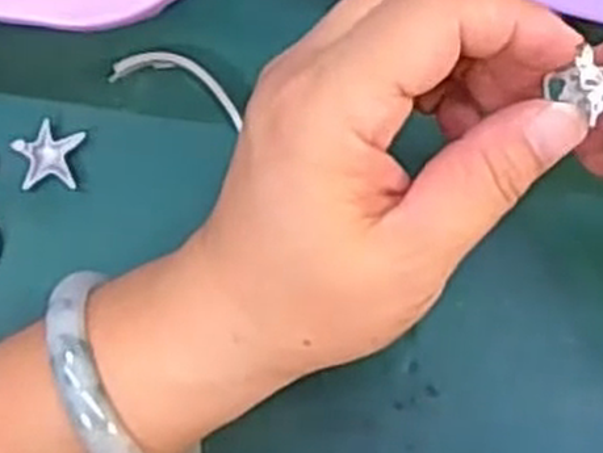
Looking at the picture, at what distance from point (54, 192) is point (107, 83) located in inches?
1.64

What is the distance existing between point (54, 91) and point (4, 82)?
0.062ft

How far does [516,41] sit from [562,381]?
0.457ft

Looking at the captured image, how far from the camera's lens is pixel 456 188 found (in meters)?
0.241

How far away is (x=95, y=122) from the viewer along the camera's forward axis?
1.190ft

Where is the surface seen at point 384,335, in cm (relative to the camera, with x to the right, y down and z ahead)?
(2.1, 2.7, 25.2)

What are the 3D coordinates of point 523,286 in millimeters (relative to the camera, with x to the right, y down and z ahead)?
(74, 20, 339)

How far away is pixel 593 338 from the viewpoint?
335 mm

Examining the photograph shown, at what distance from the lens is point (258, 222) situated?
240mm

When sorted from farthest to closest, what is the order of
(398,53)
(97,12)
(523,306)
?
(523,306), (97,12), (398,53)

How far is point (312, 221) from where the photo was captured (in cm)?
23.5

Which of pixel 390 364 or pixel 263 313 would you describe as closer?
pixel 263 313

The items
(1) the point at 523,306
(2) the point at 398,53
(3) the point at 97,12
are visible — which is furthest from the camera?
(1) the point at 523,306

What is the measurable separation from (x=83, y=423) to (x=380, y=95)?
0.365 ft

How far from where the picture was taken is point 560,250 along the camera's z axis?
33.9 cm

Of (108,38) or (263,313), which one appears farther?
(108,38)

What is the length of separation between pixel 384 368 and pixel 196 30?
0.135 m

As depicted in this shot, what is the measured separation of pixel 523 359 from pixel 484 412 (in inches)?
0.88

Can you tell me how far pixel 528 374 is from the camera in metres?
0.335

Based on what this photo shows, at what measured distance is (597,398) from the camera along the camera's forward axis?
333 millimetres

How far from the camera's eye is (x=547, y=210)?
0.340m

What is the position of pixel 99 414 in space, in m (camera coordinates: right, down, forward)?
(-0.051, 0.048, 0.262)

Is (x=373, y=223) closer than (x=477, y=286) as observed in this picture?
Yes
